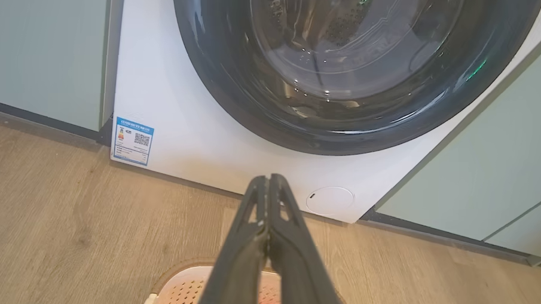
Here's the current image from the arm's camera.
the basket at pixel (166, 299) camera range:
399 mm
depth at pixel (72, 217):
530 mm
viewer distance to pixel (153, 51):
449 mm
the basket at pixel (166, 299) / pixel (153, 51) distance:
360 mm
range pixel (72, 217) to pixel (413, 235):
888 mm
